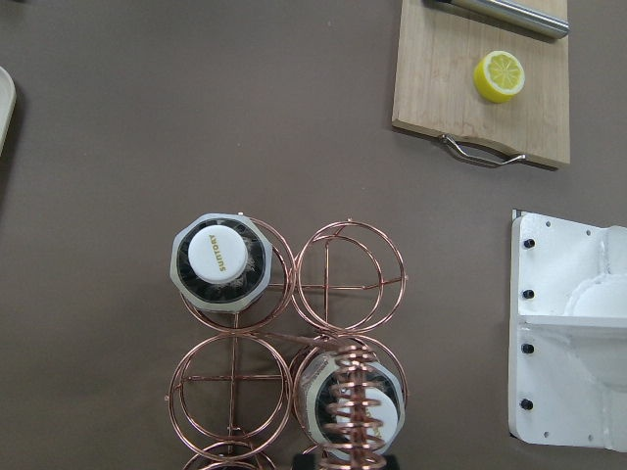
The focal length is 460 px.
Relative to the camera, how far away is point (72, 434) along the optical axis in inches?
15.43

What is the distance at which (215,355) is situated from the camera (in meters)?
0.43

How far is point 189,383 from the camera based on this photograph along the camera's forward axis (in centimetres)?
42.4

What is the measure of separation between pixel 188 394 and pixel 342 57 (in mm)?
404

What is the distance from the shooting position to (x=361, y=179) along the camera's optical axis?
0.51 m

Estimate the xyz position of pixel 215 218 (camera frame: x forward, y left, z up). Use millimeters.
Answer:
(273, 59, 11)

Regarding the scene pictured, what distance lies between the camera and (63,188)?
16.85 inches

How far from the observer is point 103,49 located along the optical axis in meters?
0.46

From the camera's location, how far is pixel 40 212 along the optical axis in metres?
0.42

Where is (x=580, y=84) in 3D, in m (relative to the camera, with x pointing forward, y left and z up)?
(0.628, -0.369, 0.212)

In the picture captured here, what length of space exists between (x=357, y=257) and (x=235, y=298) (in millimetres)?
239

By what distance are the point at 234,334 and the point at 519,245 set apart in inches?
13.47

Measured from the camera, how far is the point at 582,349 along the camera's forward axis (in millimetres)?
514

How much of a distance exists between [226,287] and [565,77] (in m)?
0.57

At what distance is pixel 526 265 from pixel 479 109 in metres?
0.20

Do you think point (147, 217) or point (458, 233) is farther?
point (458, 233)

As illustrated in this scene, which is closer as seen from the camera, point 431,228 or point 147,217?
point 147,217

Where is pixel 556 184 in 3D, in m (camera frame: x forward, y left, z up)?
(0.583, -0.311, 0.068)

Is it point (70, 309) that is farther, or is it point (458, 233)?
point (458, 233)

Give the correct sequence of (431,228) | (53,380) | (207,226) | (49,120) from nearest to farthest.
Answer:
(207,226) → (53,380) → (49,120) → (431,228)

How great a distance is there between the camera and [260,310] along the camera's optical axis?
45.3cm

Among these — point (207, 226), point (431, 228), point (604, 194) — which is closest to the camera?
point (207, 226)

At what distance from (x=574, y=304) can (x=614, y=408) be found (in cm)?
12.3
